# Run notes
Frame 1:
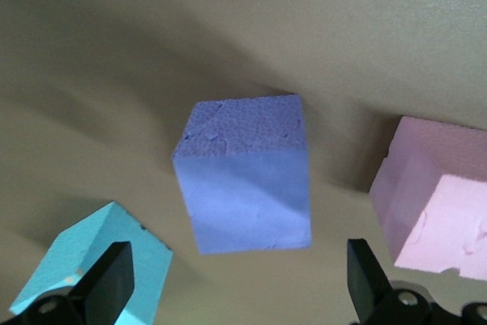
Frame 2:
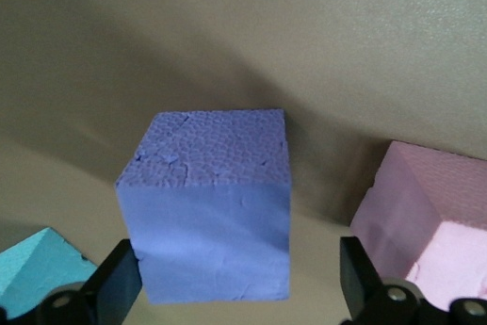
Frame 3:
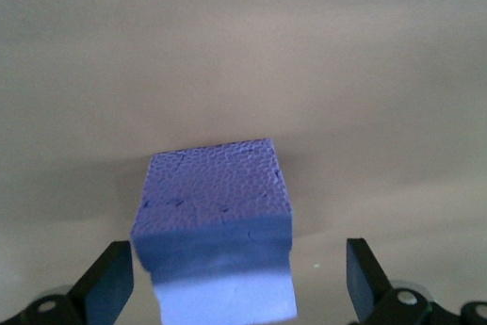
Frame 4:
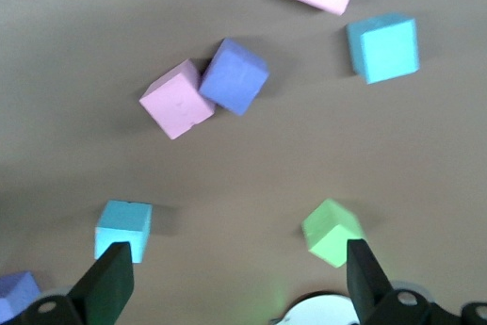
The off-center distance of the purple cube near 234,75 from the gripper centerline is 2.1 centimeters to the left.
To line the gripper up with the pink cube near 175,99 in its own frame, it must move 4.4 centimeters up.
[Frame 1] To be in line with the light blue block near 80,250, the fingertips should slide 10.0 centimeters to the left.
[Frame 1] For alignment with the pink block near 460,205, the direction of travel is right.
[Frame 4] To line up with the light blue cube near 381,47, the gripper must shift right.
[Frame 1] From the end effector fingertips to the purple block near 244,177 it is 3.0 centimeters.
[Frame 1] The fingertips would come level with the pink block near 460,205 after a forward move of 0.6 centimeters.
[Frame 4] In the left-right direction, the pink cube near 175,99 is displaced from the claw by 8.8 centimeters to the left.
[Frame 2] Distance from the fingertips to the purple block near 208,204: 4.7 centimeters.
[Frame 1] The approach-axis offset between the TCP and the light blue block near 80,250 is 5.2 centimeters.
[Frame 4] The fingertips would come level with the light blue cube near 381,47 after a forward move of 25.3 centimeters.
